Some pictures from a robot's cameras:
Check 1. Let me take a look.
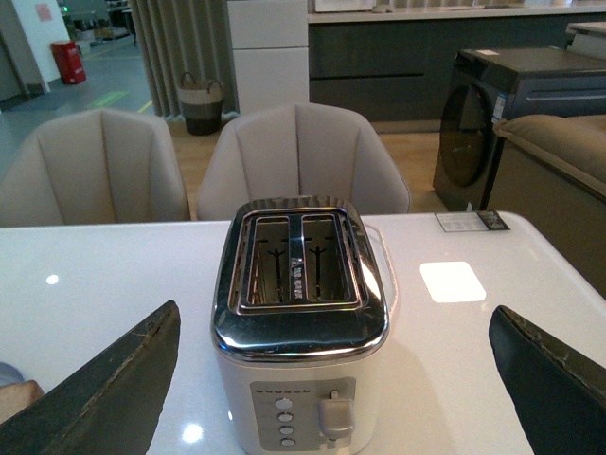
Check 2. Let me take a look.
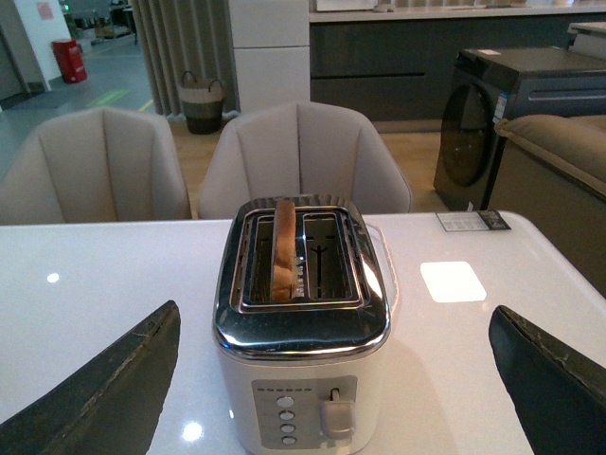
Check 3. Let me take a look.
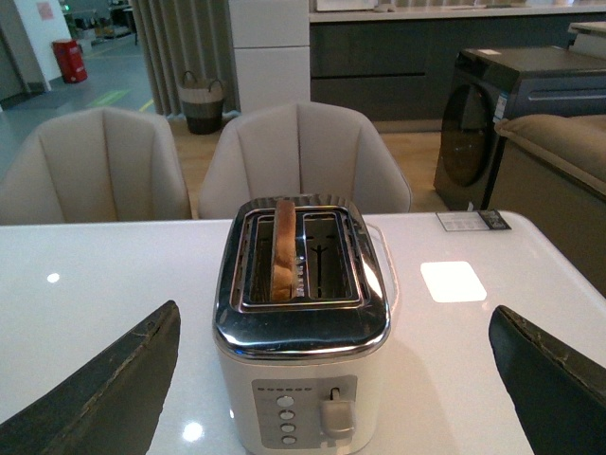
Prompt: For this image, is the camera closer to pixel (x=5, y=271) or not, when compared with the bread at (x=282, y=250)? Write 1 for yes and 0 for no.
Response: 0

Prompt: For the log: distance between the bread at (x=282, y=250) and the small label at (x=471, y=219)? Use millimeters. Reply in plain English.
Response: I get 579 millimeters.

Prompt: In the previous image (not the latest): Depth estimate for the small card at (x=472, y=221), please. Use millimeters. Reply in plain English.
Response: The depth is 779 millimeters.

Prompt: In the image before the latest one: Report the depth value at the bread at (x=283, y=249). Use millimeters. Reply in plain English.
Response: Close to 342 millimeters.

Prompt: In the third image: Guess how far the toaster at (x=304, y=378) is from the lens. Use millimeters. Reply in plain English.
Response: I'd estimate 290 millimeters.

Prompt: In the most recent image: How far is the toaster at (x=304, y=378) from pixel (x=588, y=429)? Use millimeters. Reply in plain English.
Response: Approximately 239 millimeters.

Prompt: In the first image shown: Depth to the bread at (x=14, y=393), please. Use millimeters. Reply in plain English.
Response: It's roughly 431 millimeters from the lens.

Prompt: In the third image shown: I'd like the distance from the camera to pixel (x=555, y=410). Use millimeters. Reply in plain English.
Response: I'd estimate 78 millimeters.

